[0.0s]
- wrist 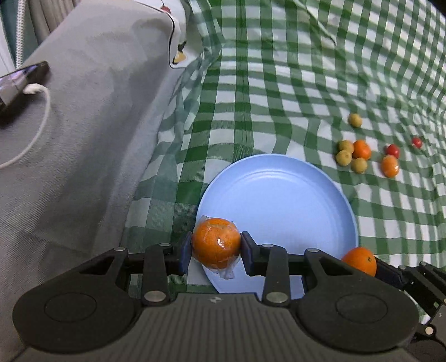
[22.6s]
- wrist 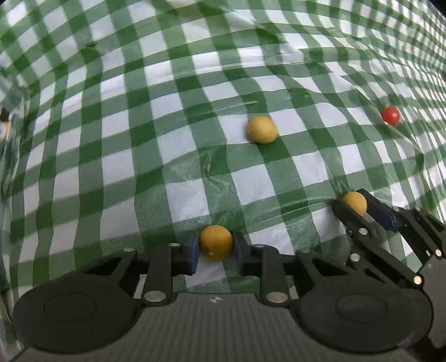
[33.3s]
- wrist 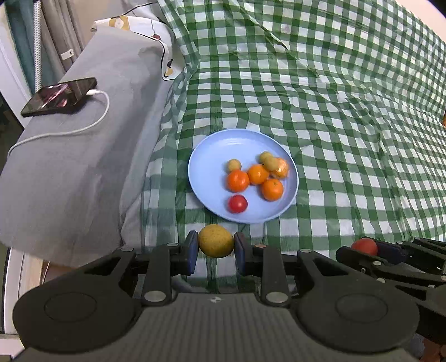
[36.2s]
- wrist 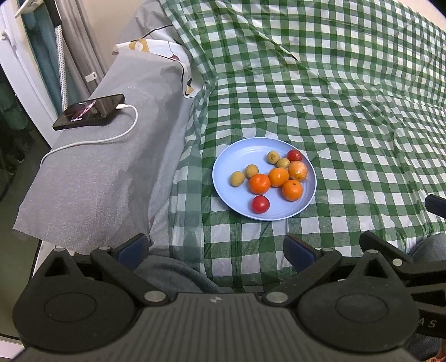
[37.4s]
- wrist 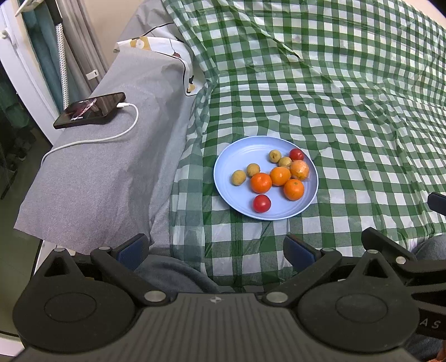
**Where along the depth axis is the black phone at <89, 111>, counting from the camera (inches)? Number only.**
12

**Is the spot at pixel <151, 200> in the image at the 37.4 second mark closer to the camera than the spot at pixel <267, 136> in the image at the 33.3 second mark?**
Yep.

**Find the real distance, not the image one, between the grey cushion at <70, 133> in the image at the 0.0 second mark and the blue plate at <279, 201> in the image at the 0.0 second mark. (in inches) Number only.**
9

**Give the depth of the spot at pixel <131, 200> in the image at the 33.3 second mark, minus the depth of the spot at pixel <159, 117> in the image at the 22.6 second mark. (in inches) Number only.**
5

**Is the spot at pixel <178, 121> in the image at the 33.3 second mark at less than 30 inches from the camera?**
Yep.

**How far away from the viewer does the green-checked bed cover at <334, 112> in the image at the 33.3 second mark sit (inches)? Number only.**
19

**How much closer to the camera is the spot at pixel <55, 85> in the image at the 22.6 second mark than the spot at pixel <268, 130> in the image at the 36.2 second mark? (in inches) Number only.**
10

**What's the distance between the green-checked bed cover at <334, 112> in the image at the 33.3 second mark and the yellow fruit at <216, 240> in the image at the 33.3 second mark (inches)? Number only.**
22

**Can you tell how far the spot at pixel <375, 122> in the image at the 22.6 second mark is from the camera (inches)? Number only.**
8

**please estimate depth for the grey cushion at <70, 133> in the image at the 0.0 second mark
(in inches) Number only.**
6

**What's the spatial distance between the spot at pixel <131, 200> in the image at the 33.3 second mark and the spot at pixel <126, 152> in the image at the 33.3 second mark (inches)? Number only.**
3

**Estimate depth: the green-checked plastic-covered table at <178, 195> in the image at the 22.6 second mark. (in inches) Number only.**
7

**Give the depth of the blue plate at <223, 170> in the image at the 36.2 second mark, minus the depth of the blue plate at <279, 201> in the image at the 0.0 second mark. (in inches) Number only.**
6

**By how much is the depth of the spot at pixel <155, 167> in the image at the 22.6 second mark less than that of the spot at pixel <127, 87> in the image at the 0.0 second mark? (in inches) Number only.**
2

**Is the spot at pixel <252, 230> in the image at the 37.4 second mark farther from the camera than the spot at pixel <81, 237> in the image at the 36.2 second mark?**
Yep.

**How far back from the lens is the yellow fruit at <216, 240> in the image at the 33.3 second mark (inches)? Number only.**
5

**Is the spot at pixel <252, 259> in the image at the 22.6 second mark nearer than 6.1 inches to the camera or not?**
Yep.

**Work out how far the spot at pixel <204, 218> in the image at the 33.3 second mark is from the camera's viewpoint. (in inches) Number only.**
13

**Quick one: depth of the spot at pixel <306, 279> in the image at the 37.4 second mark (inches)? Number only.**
3

